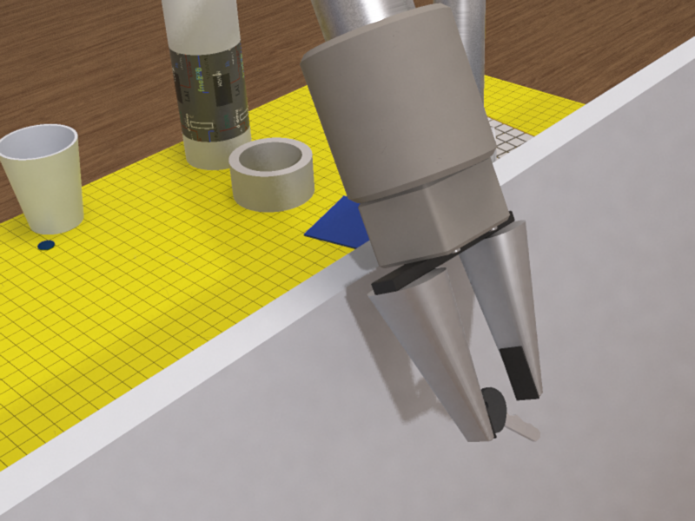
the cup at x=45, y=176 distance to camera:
1.022 metres.
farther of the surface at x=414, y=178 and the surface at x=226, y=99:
The surface at x=226, y=99.
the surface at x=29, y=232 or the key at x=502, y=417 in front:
The key at x=502, y=417.
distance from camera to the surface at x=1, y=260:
1.032 metres.
